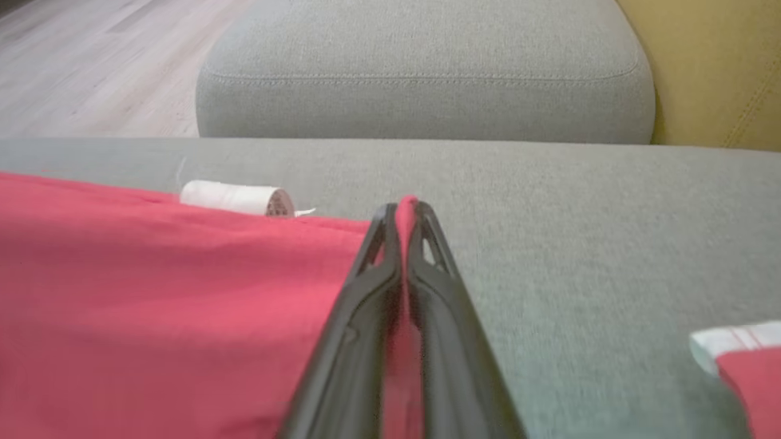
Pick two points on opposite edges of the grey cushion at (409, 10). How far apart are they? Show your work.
Physical span ≈ 49.0 cm
Opposite edges: (250, 8), (621, 14)
Apparent span = √((621 - 250)² + (14 - 8)²) = 371 px
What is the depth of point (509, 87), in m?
0.412
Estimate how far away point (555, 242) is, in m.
0.207
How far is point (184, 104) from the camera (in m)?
1.051
